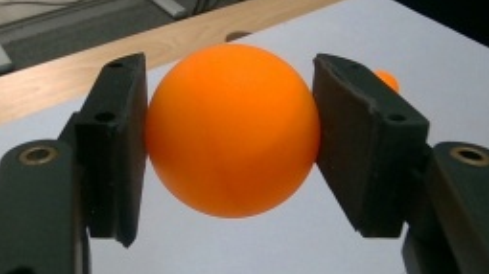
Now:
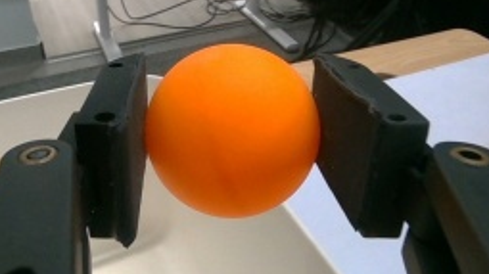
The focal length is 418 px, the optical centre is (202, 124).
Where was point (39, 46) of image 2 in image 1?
out of view
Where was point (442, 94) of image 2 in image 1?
[291, 48]
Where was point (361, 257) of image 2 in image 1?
[200, 233]
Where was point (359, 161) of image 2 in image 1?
on the gripper
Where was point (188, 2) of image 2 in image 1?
out of view
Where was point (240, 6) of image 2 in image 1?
out of view
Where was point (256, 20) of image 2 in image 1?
out of view
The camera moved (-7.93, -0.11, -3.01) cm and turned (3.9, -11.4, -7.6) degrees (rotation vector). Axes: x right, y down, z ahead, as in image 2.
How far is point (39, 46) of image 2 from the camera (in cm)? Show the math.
Match in image 1: out of view, so can't triangulate
Estimated depth ≈ 177.5 cm
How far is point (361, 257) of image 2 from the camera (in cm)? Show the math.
Match in image 1: (200, 233)
Lens distortion: small
With the camera's turn undone = (200, 233) rotated by (-3.9, 11.4, 7.6) degrees = (268, 270)
Parallax in x = 268 - 361 = -93 px
Pixels from centre = 268 - 202 = 66 px
Depth = (focal length * move right - pixels from centre * move ahead) / parallax = (418 * (-7.93) - 66 * (-3.01)) / (-93) = (-3314.74 - (-198.66)) / (-93) = -3116.08 / (-93) = 33.5 cm
